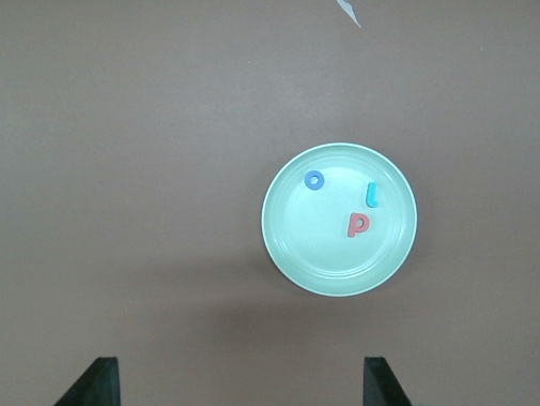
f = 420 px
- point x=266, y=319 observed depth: 567 mm.
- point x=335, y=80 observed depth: 540 mm.
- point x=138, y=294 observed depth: 566 mm.
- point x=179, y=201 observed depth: 555 mm.
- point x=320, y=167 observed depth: 541 mm.
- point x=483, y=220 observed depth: 552 mm.
